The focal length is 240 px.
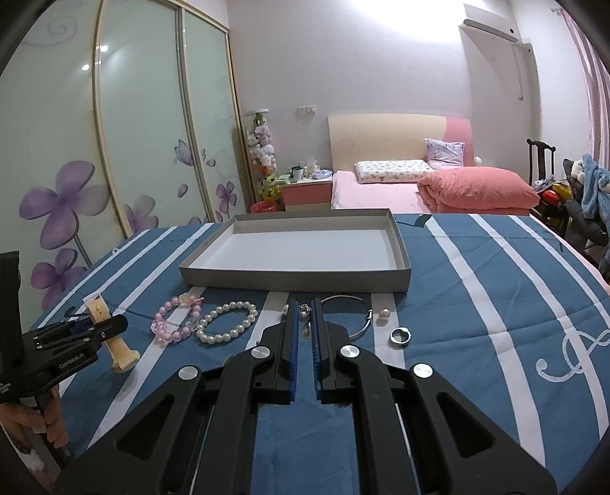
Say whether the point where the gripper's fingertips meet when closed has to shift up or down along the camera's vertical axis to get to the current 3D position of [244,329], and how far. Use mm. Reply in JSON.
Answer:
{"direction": "down", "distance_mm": 56}

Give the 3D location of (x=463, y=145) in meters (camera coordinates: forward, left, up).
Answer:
(1.766, -1.553, 1.000)

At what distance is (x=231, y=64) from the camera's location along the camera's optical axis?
1797 mm

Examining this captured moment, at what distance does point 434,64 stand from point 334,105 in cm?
116.8

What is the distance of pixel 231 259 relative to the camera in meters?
0.398

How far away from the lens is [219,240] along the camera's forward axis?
1.441ft

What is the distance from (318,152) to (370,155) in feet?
1.687

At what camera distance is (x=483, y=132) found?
67.94 inches

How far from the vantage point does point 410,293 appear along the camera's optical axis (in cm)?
26.5

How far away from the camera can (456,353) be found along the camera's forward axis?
17.5cm

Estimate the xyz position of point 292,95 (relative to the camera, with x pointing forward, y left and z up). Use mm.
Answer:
(1944, 118, 1474)

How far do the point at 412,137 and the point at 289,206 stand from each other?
136.1cm

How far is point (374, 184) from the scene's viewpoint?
1.713 m

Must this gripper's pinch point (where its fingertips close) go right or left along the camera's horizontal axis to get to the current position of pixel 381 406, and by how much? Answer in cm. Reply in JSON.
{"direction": "right", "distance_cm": 1.8}

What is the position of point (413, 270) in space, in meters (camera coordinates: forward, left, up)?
(0.305, -0.152, -0.032)

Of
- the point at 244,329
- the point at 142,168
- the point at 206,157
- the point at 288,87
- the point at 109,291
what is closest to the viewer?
the point at 244,329

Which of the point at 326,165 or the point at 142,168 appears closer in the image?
the point at 142,168

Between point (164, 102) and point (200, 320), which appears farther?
point (164, 102)

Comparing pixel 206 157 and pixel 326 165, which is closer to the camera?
pixel 206 157

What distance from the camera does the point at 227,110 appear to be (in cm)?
185.8

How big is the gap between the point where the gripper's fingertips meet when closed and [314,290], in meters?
0.162

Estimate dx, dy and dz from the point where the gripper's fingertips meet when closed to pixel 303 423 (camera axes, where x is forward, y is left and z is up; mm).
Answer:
(19, 2, -104)

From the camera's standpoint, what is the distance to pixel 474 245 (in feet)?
1.088

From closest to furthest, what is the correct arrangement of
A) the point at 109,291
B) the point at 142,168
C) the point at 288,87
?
the point at 109,291
the point at 142,168
the point at 288,87

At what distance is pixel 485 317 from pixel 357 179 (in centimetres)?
182.8

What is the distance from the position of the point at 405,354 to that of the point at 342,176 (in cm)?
197.6

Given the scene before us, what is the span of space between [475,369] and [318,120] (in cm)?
230.6
